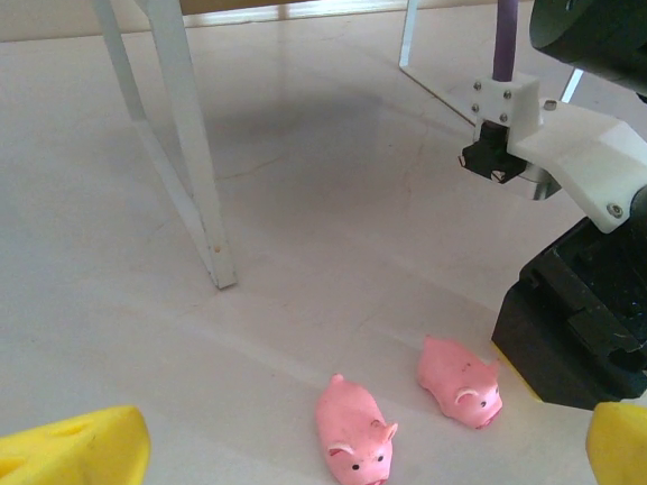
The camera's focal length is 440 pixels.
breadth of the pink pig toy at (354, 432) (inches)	1.2
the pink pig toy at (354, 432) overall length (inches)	1.8
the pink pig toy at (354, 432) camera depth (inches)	7.5
